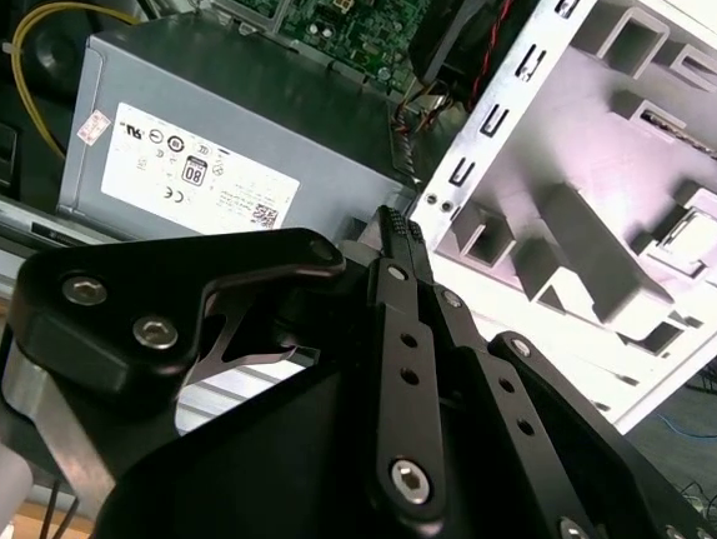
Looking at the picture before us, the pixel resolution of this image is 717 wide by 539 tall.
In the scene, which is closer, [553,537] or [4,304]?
[553,537]

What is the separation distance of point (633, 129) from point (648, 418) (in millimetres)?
1689

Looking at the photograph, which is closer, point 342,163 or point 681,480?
point 342,163

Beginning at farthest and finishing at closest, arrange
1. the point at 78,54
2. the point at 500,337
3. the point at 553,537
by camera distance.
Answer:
the point at 78,54, the point at 500,337, the point at 553,537

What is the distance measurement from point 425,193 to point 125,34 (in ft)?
0.453

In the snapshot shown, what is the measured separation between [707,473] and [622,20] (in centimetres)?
216.3

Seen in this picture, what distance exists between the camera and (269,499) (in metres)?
0.061

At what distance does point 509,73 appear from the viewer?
17.0 centimetres

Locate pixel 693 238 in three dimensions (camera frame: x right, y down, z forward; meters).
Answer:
(0.254, -0.024, 0.372)

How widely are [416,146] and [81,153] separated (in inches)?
6.15

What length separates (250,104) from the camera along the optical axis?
200mm

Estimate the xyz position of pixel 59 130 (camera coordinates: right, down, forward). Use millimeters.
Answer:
(-193, -90, 315)

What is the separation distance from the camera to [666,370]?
46.9cm

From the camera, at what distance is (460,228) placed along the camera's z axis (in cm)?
37.2

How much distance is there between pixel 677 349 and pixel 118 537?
0.518 metres

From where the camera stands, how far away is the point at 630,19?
11.08 inches

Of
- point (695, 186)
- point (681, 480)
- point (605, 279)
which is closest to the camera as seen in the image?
point (605, 279)

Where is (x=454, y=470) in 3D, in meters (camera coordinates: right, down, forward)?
(0.015, 0.032, 0.078)

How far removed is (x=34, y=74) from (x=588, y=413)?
38.8 centimetres

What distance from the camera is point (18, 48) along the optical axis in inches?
9.87

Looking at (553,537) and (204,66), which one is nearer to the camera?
(553,537)

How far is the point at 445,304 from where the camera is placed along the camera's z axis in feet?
0.398

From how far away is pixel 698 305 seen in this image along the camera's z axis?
0.429 m
